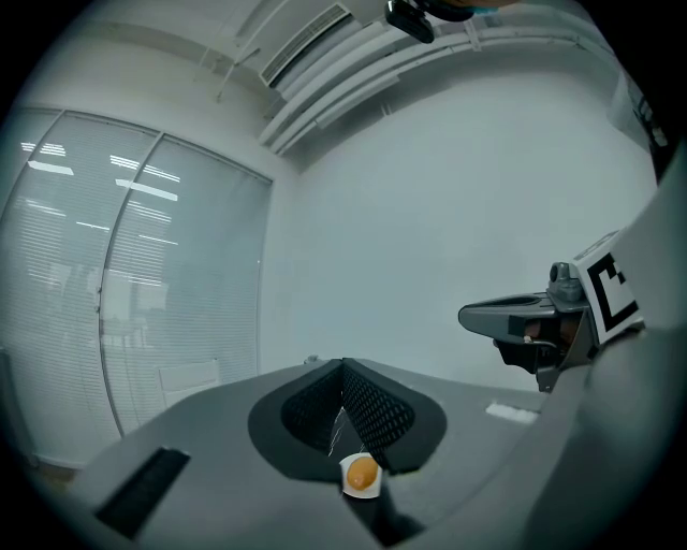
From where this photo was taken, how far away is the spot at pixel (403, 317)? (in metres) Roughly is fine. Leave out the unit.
0.77
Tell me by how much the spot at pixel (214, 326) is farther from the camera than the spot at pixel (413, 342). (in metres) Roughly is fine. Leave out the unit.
0.22
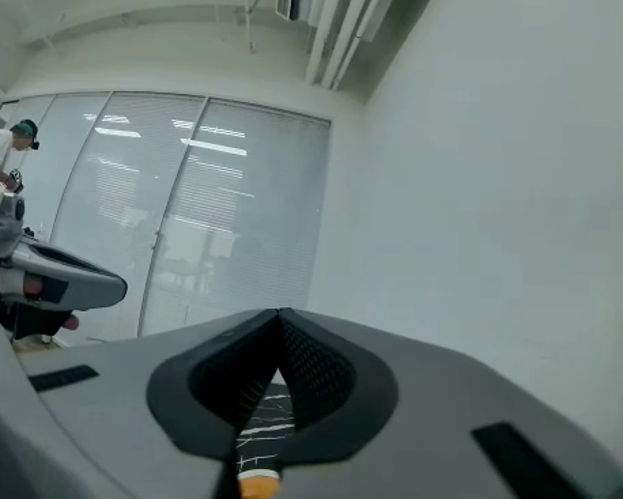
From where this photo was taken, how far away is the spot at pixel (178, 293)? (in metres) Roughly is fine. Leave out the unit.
1.26
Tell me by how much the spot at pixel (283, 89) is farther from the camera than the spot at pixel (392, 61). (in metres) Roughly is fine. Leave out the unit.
0.35
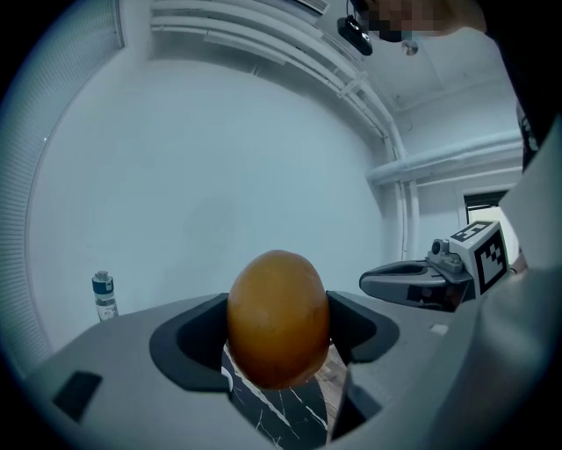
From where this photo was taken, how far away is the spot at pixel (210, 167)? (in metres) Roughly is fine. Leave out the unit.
0.71
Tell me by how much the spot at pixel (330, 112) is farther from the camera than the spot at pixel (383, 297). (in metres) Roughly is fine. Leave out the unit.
1.19
